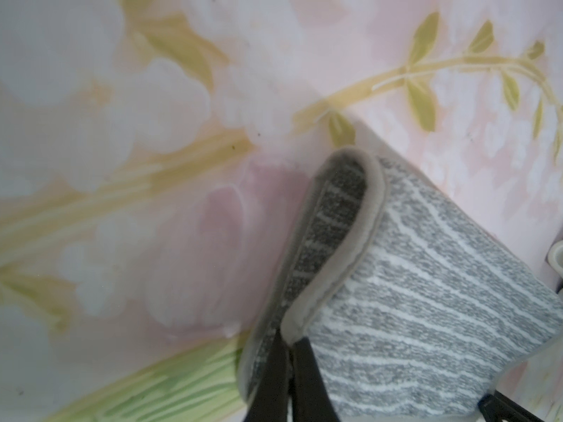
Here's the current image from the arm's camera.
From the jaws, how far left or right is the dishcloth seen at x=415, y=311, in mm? About 65 mm to the right, I think.
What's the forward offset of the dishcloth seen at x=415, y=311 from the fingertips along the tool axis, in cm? Approximately 2.6 cm.
